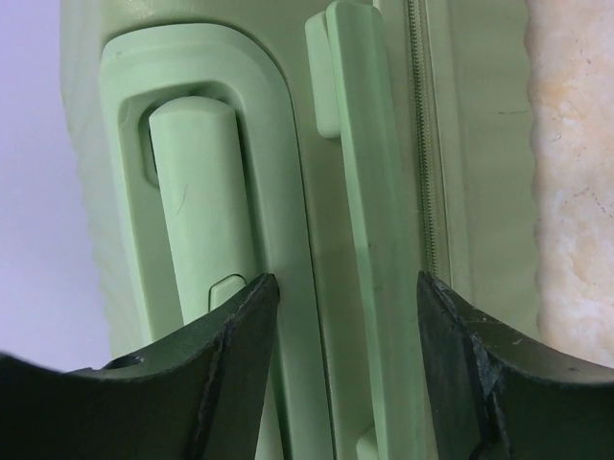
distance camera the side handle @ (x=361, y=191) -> 15.0 cm
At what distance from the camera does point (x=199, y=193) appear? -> 14.0 cm
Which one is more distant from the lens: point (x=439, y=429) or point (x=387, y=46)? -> point (x=387, y=46)
